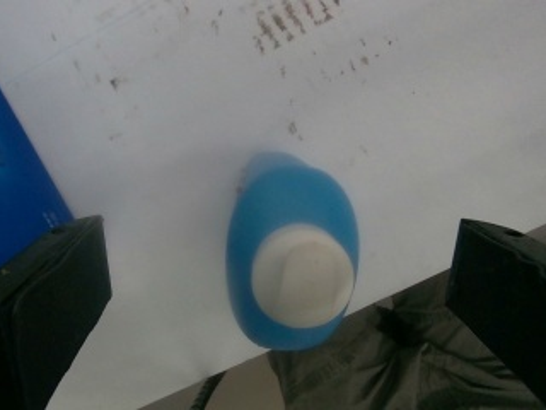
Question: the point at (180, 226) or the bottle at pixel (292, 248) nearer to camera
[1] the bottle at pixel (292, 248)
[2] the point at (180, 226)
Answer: [1] the bottle at pixel (292, 248)

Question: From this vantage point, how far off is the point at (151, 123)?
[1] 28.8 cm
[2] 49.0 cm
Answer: [1] 28.8 cm

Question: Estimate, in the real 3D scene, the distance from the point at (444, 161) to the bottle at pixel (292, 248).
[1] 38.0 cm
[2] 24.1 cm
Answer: [2] 24.1 cm

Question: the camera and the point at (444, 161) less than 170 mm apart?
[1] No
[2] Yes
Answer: [1] No

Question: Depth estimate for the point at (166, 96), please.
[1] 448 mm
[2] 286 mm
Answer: [2] 286 mm

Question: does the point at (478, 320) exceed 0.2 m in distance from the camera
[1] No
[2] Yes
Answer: [1] No

